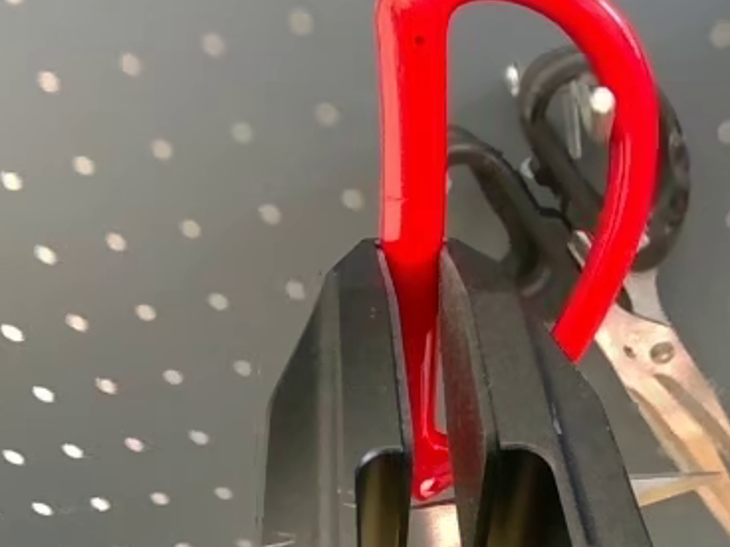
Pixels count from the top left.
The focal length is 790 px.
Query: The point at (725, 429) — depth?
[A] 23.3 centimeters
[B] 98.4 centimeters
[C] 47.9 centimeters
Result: A
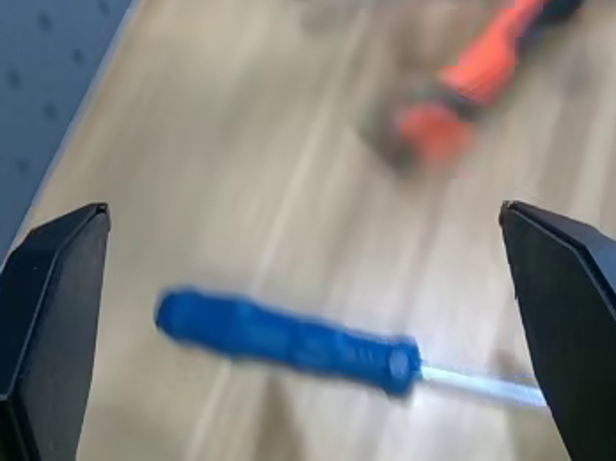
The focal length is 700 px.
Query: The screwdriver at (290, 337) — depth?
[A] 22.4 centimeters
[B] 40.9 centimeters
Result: A
